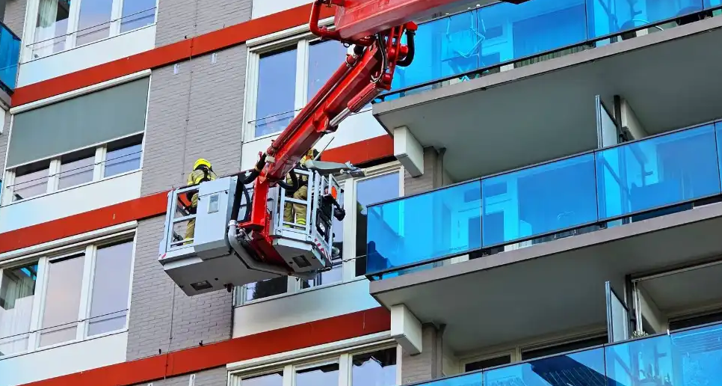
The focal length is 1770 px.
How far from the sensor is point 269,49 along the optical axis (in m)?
29.2

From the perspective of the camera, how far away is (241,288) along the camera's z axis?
27252 mm

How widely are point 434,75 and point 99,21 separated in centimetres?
816

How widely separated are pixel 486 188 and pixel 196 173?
4.94 m

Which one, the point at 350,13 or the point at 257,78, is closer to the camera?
the point at 350,13

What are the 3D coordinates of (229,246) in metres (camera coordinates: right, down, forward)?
(-1.92, 0.78, 25.80)

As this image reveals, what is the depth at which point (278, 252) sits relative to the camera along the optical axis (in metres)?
25.7

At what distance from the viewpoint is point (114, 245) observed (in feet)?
94.7

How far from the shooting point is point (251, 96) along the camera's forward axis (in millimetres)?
28839

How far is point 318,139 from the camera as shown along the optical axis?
2588 centimetres

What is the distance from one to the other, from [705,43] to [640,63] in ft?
3.23

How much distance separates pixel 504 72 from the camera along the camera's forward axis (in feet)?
83.3

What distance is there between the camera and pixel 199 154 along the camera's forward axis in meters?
28.6

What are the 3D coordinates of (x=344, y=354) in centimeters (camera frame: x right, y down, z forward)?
(-24, 235, 2578)

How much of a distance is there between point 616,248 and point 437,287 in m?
2.59

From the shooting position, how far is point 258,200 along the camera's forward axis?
25998 mm

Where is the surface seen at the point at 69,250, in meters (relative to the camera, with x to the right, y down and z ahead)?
(-4.81, 0.94, 29.19)

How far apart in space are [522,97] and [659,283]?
11.5 feet

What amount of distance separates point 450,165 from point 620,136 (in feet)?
9.55
